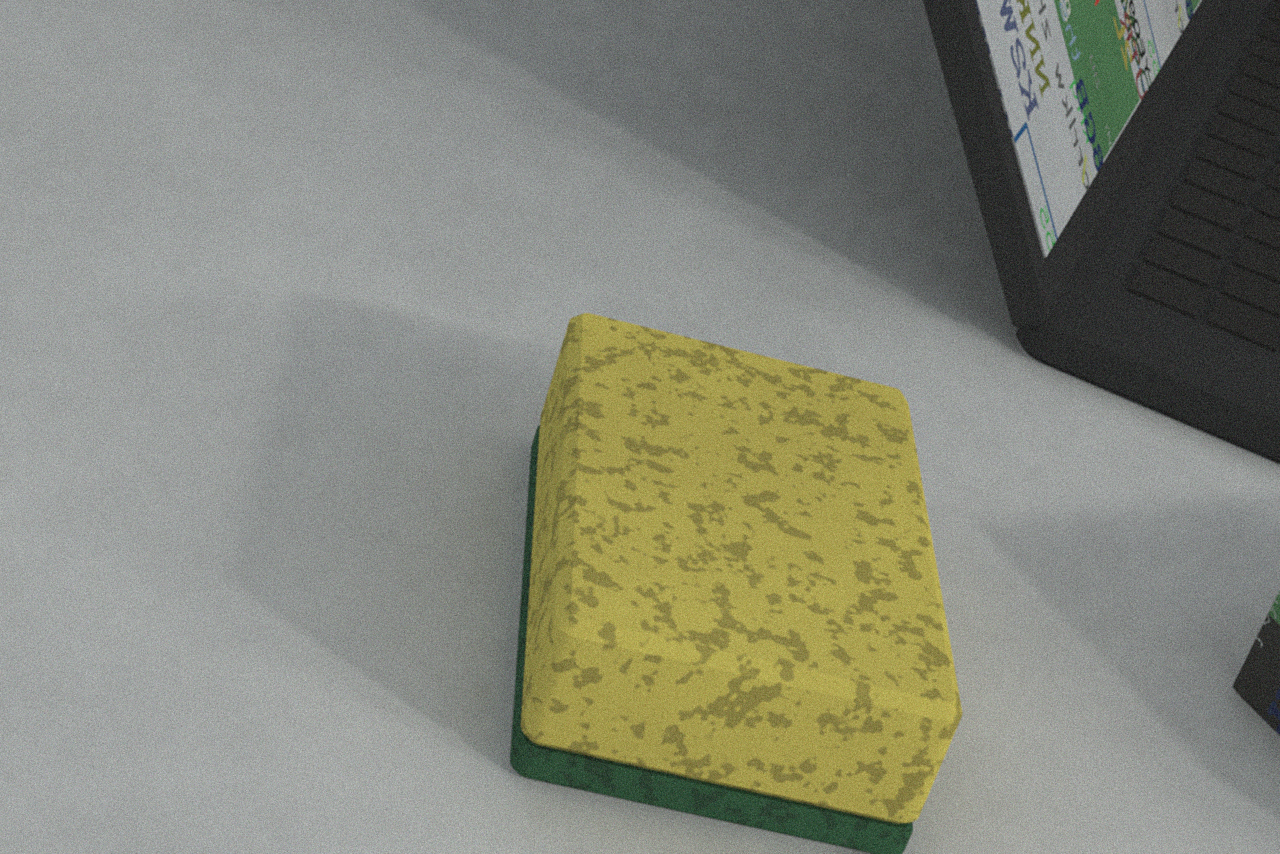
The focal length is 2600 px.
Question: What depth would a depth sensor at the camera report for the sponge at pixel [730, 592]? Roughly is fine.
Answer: Its depth is about 0.40 m.

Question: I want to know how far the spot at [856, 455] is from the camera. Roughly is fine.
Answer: Looks like 0.45 m.

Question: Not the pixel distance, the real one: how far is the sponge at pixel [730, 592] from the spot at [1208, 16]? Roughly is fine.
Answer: ~0.41 m

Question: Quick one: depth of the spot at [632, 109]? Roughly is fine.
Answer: Roughly 0.62 m.

